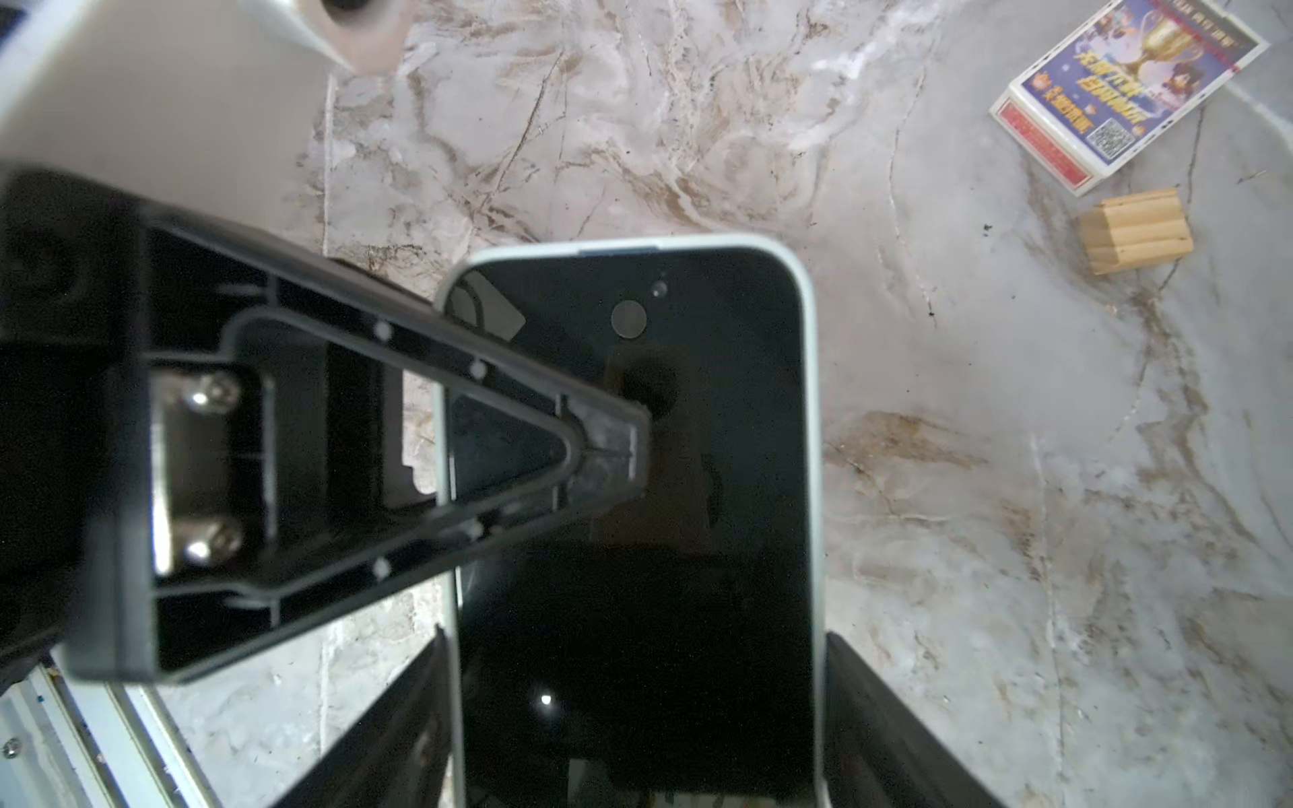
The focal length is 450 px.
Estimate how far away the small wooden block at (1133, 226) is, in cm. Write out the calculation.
Real size ≈ 3.1 cm
Edges: (1126, 196), (1143, 266)
Size in pixels = √((1143 - 1126)² + (266 - 196)²) = 72 px
Distance = focal length × real size / size in pixels = 450 × 3.1 / 72 = 19.4 cm
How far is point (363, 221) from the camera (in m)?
0.28
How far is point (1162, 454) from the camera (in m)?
0.20
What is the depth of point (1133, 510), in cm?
20.2
